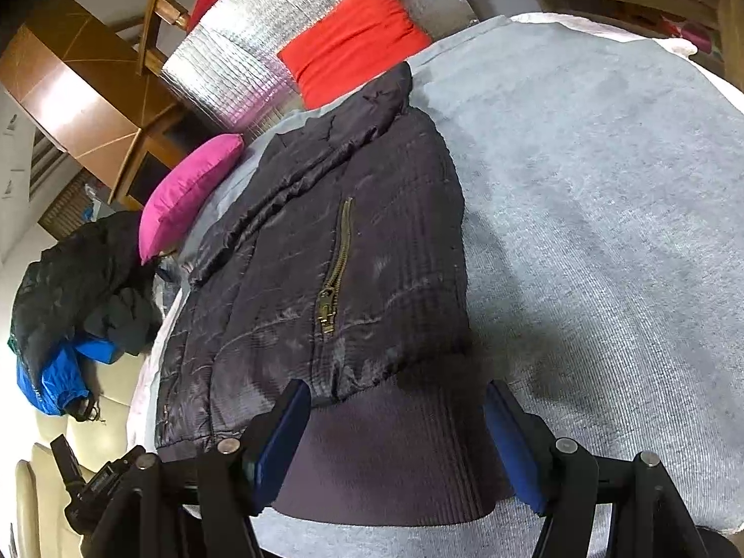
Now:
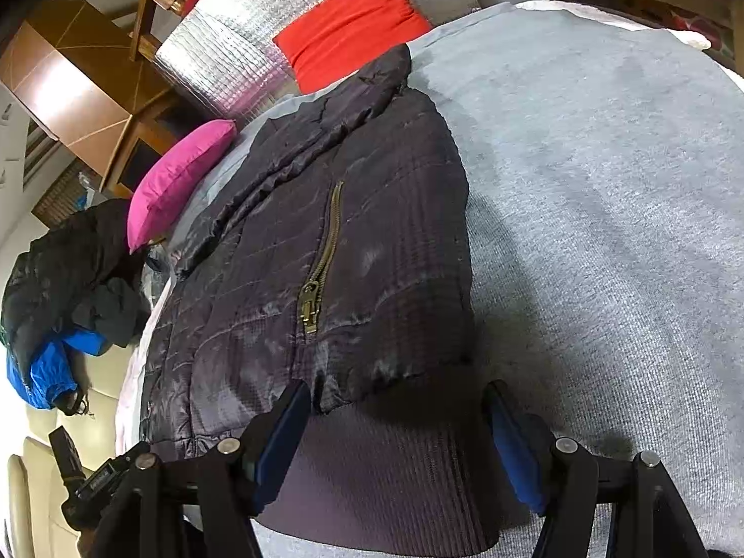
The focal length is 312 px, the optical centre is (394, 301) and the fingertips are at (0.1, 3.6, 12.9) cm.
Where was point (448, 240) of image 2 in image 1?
[446, 249]
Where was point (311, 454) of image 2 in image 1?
[323, 442]
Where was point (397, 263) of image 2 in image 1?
[403, 270]
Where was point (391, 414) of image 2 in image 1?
[399, 396]
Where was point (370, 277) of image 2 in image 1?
[379, 283]
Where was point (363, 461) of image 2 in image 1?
[374, 441]
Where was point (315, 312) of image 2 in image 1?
[332, 314]
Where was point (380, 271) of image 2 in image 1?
[388, 277]
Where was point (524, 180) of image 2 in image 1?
[513, 195]
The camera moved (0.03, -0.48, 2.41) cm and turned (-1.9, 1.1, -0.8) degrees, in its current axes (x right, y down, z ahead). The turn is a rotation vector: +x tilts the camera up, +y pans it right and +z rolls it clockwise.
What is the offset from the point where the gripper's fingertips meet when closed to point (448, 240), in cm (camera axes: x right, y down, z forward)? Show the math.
Match in image 1: (446, 249)
Lens distortion: small
Corrected for the turn = (446, 249) rotated by (1.9, -1.1, 0.8) degrees = (441, 239)
Disparity in x = 441 - 448 = -7 px, too small to triangulate
Depth by eye ~ 13.5 cm
Right of the camera = (x - centre x) * depth / focal length = (448 - 394) * 13.5 / 312 = 2.3 cm
Down from the camera = (y - centre y) * depth / focal length = (240 - 301) * 13.5 / 312 = -2.6 cm
Offset = (right, down, depth) - fingertips = (2.3, -2.6, 13.5) - (0.1, 3.6, 12.9) = (2.2, -6.2, 0.6) cm
Between the fingers? no
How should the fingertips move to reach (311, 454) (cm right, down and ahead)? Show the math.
Match in image 1: (323, 442)
Lens distortion: too large to triangulate
Depth by eye ~ 13.6 cm
Right of the camera ~ -4.0 cm
Down from the camera ~ 7.5 cm
Offset = (right, down, depth) - fingertips = (-4.0, 7.5, 13.6) - (0.1, 3.6, 12.9) = (-4.1, 3.9, 0.7) cm
Between the fingers? no
